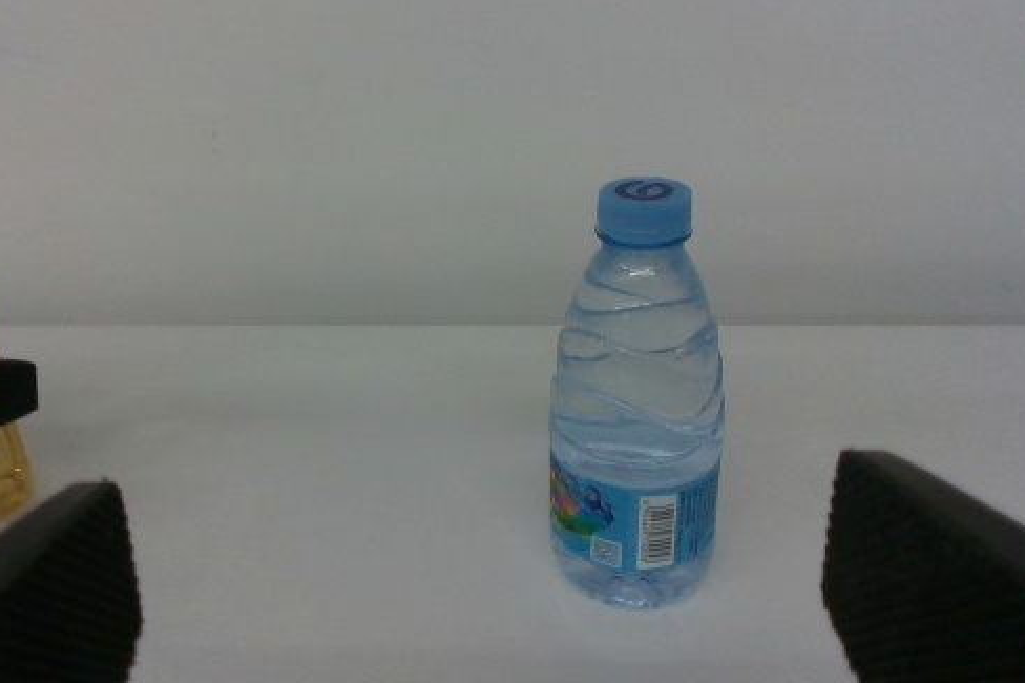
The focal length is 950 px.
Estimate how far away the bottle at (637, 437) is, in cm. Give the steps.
Physical span ≈ 16.4 cm
Edges: (637, 179), (637, 608)
Span in the image = 608 − 179 = 429 px
Depth = focal length × physical span ÷ span in the image = 950 × 16.4 ÷ 429 = 36.3 cm
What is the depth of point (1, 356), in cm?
58.9
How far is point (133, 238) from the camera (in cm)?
66.9
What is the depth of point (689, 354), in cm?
33.3
